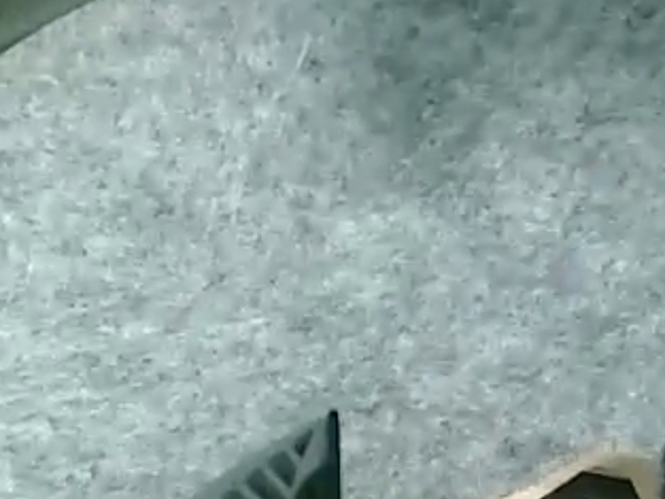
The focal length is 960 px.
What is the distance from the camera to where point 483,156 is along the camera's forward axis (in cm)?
15.8

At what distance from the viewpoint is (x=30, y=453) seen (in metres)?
0.188

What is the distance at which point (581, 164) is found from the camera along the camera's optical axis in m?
0.160

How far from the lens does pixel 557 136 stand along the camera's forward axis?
157 millimetres

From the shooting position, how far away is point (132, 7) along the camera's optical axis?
142 millimetres

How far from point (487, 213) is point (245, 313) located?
0.153 feet

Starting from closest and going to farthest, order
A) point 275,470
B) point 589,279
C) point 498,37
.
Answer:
point 275,470 < point 498,37 < point 589,279

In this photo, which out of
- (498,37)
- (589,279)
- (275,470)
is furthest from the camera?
(589,279)

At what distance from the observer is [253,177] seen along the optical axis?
158mm

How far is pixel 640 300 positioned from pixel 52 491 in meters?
0.120

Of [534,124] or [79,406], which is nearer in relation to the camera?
[534,124]

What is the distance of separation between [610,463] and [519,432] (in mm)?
34

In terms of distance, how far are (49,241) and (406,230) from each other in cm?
5.9

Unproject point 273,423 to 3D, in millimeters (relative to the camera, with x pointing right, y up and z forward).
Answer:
(-12, -34, 189)

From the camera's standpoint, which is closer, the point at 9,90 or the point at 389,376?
the point at 9,90

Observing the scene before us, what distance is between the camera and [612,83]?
152 mm

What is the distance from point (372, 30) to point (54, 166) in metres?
0.054

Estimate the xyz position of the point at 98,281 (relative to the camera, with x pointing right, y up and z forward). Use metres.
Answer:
(-0.039, -0.005, 0.167)

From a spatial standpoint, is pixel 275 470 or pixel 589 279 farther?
pixel 589 279

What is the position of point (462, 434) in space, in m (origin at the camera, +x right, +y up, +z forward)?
(0.026, -0.037, 0.191)

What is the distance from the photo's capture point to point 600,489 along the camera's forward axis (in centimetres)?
21.3

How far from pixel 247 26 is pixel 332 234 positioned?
1.51 inches

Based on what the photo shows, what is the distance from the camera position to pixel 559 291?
17.4 cm
